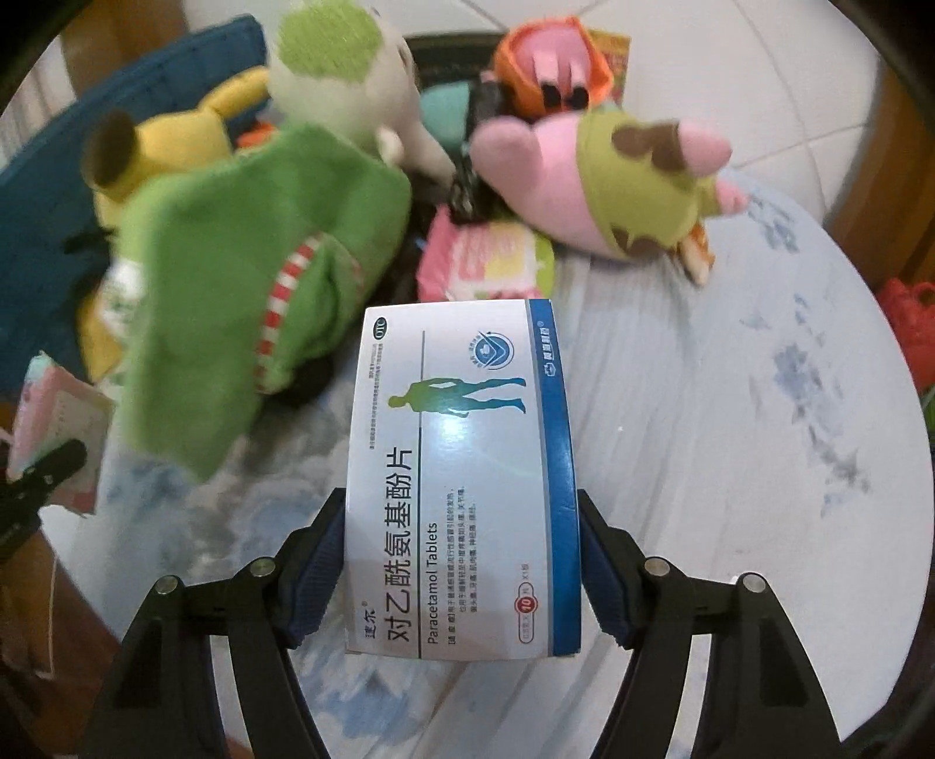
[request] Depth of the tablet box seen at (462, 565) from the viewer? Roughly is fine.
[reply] Approx. 94 mm.
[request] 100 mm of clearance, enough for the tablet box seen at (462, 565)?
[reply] Yes.
